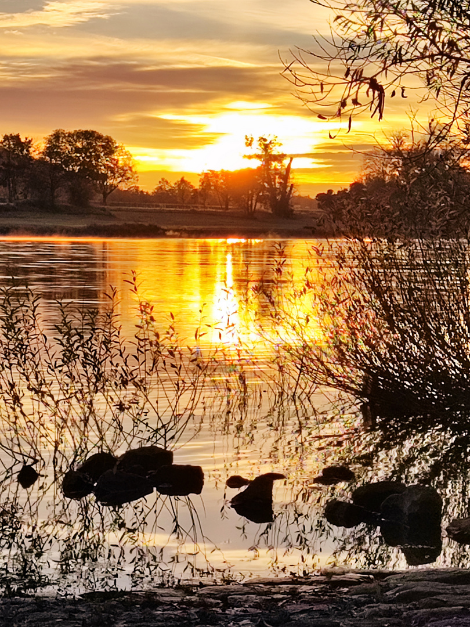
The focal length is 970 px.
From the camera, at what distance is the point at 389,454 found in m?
11.8

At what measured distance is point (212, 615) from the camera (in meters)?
6.37

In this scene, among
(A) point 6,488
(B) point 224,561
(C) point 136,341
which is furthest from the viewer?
(C) point 136,341

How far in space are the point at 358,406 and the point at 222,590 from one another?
301 inches

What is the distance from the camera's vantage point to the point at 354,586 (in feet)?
23.5

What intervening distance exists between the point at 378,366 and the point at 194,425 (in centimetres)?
253

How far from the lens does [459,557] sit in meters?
8.18

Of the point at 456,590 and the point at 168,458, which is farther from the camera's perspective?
the point at 168,458

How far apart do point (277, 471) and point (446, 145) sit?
3958 mm

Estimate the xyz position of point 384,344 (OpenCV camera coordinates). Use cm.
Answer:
(189, 39, 1225)

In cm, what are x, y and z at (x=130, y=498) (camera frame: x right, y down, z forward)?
(-106, 189, 996)

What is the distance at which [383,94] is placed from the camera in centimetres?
632

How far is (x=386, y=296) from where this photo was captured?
12.5 m

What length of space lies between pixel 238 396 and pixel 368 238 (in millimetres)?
3447

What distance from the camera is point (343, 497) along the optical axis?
1000 centimetres

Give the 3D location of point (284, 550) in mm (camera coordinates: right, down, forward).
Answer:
(430, 2056, 8453)

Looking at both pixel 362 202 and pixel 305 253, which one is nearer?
pixel 362 202

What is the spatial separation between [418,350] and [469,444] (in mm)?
1318

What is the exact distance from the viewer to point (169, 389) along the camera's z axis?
14.4 meters

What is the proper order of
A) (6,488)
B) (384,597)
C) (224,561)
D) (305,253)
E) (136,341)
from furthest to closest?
(305,253)
(136,341)
(6,488)
(224,561)
(384,597)

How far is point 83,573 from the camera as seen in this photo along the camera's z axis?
25.3 ft

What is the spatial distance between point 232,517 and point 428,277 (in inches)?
157

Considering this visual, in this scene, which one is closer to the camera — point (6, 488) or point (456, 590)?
point (456, 590)
